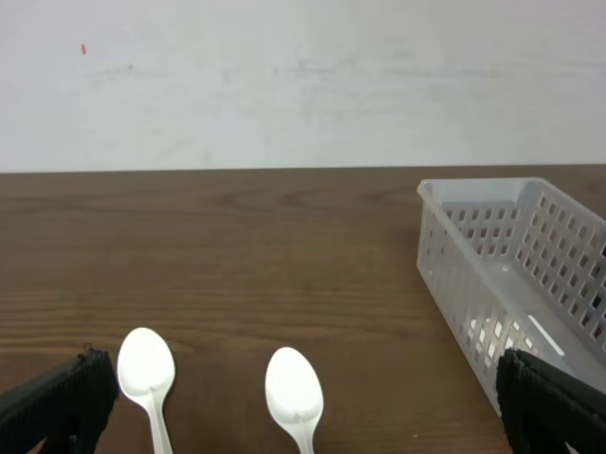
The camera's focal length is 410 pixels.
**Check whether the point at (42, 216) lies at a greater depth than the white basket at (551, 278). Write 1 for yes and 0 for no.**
1

